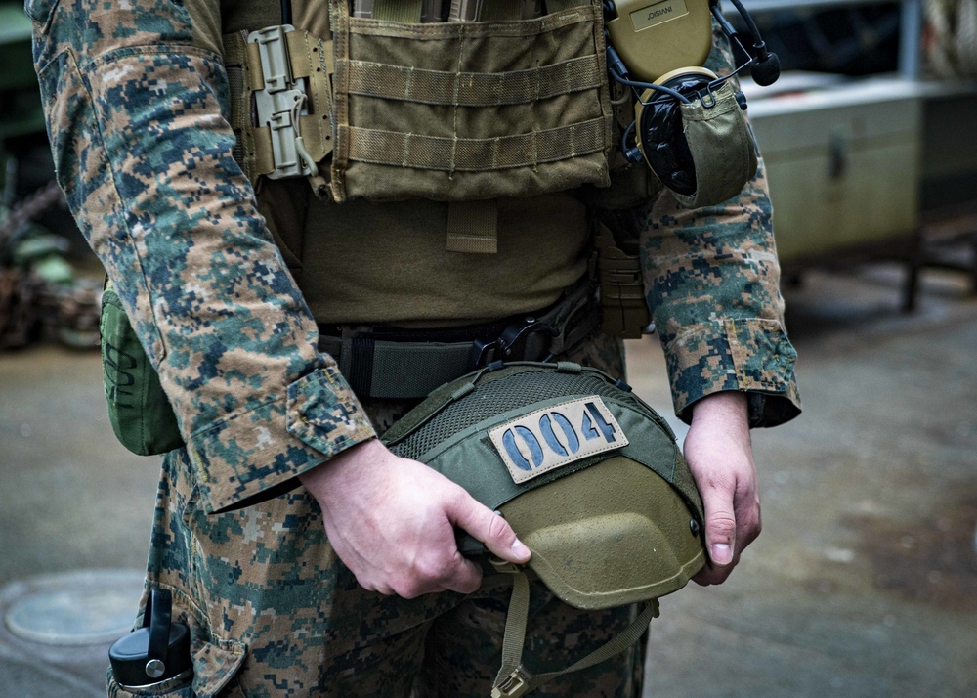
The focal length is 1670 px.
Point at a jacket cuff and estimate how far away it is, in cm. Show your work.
Location: (277, 442)
Edge pixels: (199, 483), (356, 399)
Apparent size = sqrt((356 - 199)^2 + (483 - 399)^2) = 178 px
Physical size ≈ 14.3 cm
Depth = focal length * physical size / apparent size = 1670 * 14.3 / 178 = 134.2 cm
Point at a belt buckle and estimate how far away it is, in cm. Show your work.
Location: (521, 337)
Edge pixels: (499, 351), (548, 325)
Apparent size = sqrt((548 - 499)^2 + (351 - 325)^2) = 55 px
Physical size ≈ 5.2 cm
Depth = focal length * physical size / apparent size = 1670 * 5.2 / 55 = 157.9 cm
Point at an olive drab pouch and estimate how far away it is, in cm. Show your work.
Location: (134, 385)
Edge pixels: (106, 283), (155, 454)
Apparent size = sqrt((155 - 106)^2 + (454 - 283)^2) = 178 px
Physical size ≈ 15.3 cm
Depth = focal length * physical size / apparent size = 1670 * 15.3 / 178 = 143.5 cm
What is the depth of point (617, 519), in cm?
140.0
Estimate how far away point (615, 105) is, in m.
1.566
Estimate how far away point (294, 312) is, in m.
1.379
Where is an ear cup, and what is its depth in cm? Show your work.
Location: (669, 129)
Edge pixels: (665, 186), (674, 70)
Apparent size = sqrt((674 - 665)^2 + (186 - 70)^2) = 116 px
Physical size ≈ 10.5 cm
Depth = focal length * physical size / apparent size = 1670 * 10.5 / 116 = 151.2 cm
